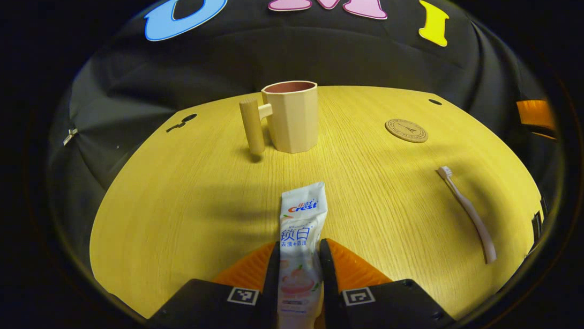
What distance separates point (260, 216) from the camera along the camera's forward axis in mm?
174

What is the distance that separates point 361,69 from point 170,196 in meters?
0.618

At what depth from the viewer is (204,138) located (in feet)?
1.063

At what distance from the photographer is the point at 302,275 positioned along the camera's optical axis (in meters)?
0.099

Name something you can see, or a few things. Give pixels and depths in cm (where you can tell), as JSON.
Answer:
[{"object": "pale pink toothbrush", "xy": [480, 227]}, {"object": "wooden desktop", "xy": [186, 201], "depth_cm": 19.9}, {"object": "white toothpaste tube", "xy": [301, 212], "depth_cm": 15.6}, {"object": "round coaster", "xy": [406, 130], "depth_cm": 26.7}, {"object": "beige cup", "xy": [290, 116], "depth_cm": 20.8}]

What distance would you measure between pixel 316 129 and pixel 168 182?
0.853ft

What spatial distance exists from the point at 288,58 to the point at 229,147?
1.188 feet

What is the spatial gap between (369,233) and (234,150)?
0.242 m

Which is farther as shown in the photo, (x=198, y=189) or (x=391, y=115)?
(x=391, y=115)

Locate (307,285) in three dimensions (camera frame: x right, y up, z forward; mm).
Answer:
(9, -96, 92)

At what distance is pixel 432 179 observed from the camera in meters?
0.179

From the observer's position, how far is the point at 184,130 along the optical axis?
1.247 feet

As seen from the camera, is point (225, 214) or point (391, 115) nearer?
point (225, 214)

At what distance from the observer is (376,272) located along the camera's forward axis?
76mm

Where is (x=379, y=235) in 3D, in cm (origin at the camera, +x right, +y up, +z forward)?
(8.5, -7.9, 13.8)

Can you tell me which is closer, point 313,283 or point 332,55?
point 313,283

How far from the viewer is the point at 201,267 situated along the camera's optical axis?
0.420 feet

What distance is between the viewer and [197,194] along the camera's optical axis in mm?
208
